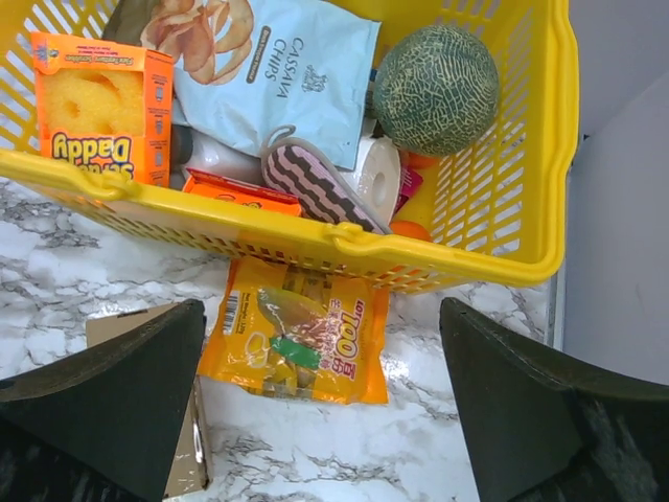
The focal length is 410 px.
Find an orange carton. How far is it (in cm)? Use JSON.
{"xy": [99, 104], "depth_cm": 33.9}
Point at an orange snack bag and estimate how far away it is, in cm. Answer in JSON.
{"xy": [298, 340], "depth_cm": 40.5}
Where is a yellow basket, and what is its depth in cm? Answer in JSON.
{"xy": [313, 235], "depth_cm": 27.0}
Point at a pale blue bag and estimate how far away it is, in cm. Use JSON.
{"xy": [294, 73], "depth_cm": 40.5}
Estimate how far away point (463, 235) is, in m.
0.412
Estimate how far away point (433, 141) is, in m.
0.385
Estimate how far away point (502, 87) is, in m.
0.400
